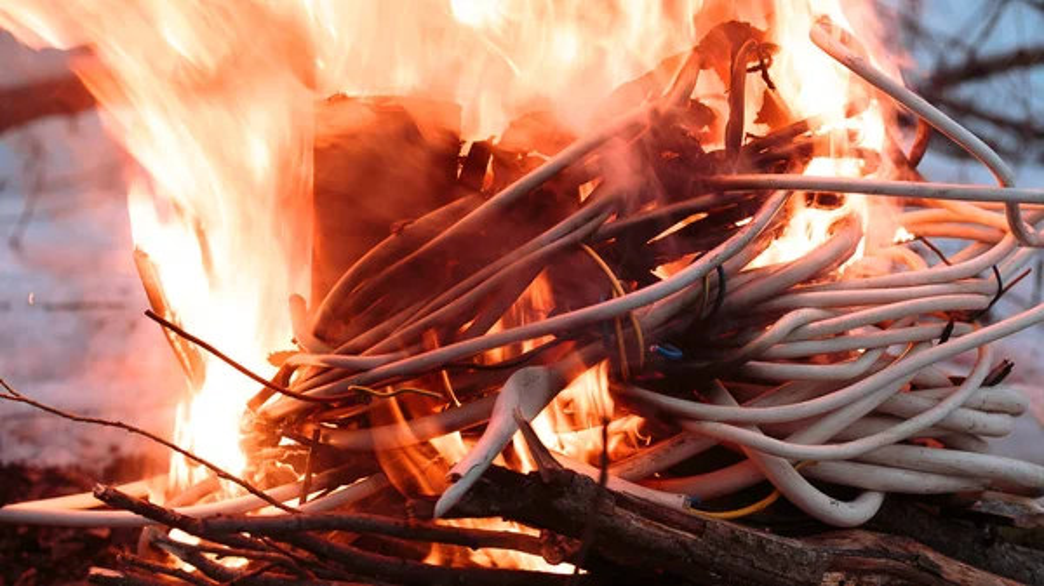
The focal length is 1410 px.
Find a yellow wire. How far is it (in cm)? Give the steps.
Location: (630, 313)
Edge pixels: (585, 244), (639, 367)
Size in pixels = √((639 - 585)² + (367 - 244)²) = 134 px
Actual size ≈ 8.0 cm
Distance from the camera = focal length × actual size / size in pixels = 1410 × 8.0 / 134 = 84.2 cm
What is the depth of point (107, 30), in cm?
95.2
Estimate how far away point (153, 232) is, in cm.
101.8
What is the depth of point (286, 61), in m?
0.95
